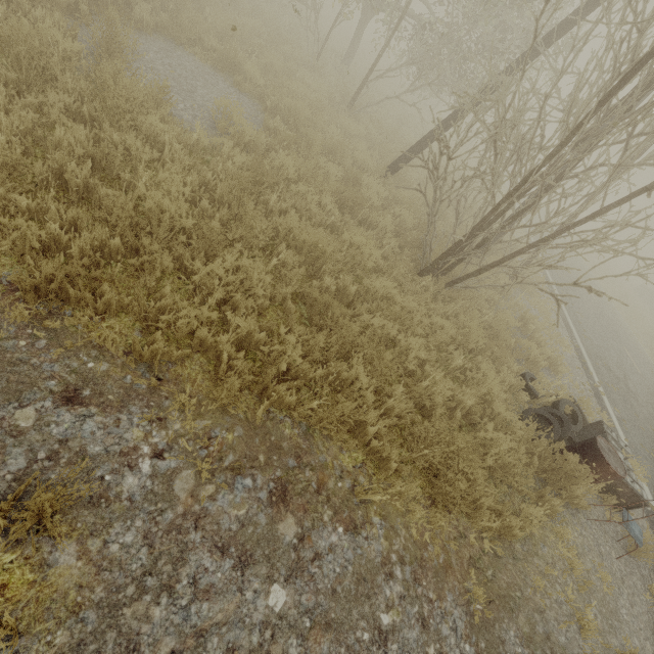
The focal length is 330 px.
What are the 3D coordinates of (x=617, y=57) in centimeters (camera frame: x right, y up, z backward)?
(378, 350, -425)

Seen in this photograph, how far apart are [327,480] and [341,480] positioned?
18cm

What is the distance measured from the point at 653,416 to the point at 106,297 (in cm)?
1337

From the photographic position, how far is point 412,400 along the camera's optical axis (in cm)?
427

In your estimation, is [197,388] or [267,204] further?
[267,204]

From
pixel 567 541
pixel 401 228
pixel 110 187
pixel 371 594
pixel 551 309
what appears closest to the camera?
pixel 371 594

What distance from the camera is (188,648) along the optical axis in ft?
6.79

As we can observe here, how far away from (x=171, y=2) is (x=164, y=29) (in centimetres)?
74

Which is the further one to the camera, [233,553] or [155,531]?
[233,553]

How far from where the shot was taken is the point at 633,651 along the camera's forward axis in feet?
12.7

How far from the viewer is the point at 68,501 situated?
204 cm

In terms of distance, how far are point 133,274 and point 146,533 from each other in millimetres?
2379

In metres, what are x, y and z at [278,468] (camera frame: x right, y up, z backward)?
(-0.45, -1.32, -3.04)

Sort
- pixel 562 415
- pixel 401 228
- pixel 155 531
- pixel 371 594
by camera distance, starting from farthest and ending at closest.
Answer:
pixel 401 228 > pixel 562 415 > pixel 371 594 > pixel 155 531

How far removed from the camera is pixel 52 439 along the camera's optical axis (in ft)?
7.48

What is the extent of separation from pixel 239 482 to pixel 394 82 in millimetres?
24460

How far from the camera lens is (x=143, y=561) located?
218cm

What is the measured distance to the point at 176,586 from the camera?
220 centimetres

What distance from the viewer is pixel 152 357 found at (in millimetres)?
2928

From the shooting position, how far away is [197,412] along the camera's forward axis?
2.93m

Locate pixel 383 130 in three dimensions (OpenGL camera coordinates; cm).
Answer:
(188, 653, -1085)

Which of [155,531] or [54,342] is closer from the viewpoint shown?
[155,531]

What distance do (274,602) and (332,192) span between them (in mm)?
6034
